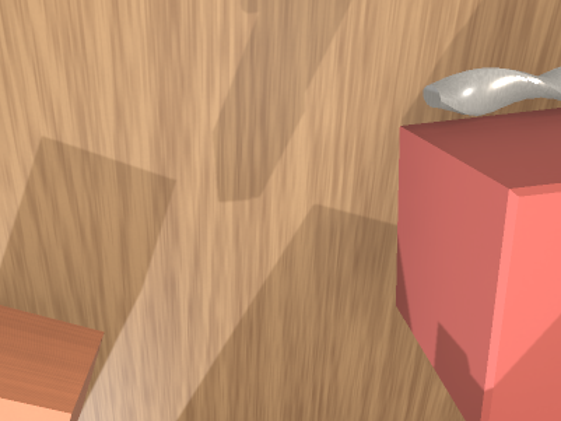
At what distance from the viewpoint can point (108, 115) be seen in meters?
0.12

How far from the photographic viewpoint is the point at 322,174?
131 mm

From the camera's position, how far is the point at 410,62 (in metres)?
0.12

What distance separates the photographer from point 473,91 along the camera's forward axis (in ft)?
0.39

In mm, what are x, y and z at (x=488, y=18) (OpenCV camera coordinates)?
(50, -46, 121)

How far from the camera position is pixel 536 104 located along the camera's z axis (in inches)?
5.12

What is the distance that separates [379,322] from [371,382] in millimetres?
24

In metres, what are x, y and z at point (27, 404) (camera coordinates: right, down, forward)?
(-0.060, 0.046, 0.107)

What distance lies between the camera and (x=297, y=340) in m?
0.15

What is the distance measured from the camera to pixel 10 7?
0.11 m

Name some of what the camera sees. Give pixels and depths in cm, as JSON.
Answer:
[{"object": "block", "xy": [3, 404], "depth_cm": 10.7}, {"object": "cube", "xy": [558, 265], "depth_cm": 8.3}]

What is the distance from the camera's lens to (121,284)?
13.6cm
